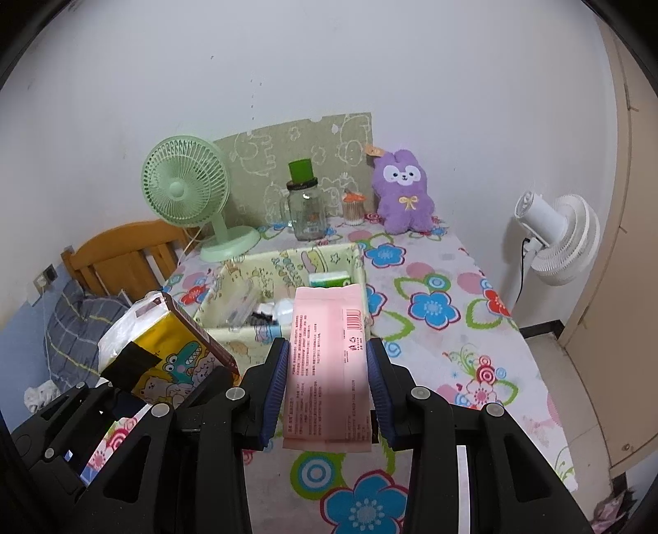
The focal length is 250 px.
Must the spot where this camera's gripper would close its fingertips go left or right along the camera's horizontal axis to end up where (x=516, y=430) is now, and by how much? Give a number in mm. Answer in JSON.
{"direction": "right", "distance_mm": 56}

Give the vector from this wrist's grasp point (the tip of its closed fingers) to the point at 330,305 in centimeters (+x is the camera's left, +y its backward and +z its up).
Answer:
(0.0, -0.8, 2.3)

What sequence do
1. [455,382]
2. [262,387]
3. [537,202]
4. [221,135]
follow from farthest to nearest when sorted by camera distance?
[221,135] > [537,202] > [455,382] > [262,387]

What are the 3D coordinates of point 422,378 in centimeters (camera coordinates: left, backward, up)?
(-11.2, -26.7, -11.4)

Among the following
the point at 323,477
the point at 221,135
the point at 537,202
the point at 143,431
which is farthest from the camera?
the point at 221,135

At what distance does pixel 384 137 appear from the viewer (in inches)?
22.29

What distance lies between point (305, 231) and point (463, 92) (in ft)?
1.89

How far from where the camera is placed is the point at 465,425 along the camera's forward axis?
0.207 ft

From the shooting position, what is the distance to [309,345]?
0.12 m

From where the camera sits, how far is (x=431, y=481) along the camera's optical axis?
0.137 feet

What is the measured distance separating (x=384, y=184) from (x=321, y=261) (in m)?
0.31

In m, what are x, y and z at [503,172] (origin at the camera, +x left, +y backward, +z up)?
(-0.529, -0.575, 0.327)

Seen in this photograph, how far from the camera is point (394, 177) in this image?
1.768ft

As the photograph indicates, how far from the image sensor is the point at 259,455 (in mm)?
216

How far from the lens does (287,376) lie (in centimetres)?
11.1

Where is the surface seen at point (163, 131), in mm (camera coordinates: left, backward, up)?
(487, -540, 447)

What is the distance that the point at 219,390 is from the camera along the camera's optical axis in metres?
0.11

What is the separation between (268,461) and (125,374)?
19.6cm

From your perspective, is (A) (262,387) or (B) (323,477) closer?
(A) (262,387)

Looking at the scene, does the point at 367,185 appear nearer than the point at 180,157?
No

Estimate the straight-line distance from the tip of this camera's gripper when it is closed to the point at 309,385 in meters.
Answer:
0.03

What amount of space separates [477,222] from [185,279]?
84.1 cm

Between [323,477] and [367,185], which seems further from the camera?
[367,185]

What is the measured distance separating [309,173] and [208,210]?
0.23 meters

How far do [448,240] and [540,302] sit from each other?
821 millimetres

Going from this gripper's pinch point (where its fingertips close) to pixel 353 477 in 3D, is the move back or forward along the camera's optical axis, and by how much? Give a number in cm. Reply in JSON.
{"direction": "forward", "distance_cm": 6.0}

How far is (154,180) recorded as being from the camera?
41.5cm
